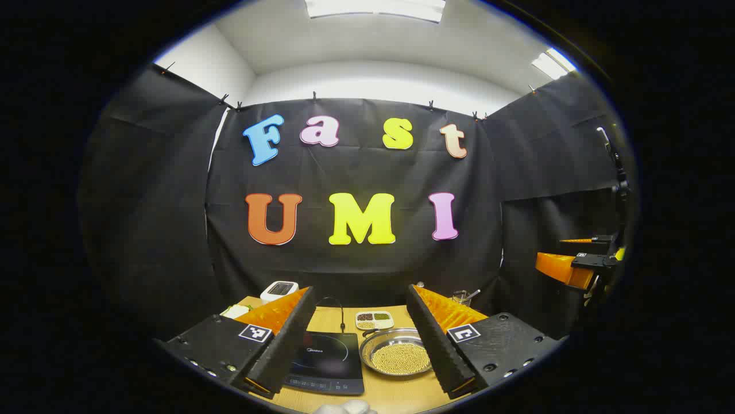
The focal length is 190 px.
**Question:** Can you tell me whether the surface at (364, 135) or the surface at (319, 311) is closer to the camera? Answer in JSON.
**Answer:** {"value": "surface at (319, 311)"}

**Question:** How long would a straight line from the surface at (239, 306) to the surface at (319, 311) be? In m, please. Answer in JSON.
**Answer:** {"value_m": 0.361}

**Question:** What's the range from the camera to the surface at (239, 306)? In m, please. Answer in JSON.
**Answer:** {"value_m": 0.516}

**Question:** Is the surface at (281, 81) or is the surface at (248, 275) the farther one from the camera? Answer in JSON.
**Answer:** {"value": "surface at (281, 81)"}

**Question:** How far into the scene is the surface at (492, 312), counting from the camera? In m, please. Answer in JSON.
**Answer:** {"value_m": 0.791}

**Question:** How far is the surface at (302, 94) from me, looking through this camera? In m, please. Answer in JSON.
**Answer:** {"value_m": 0.995}

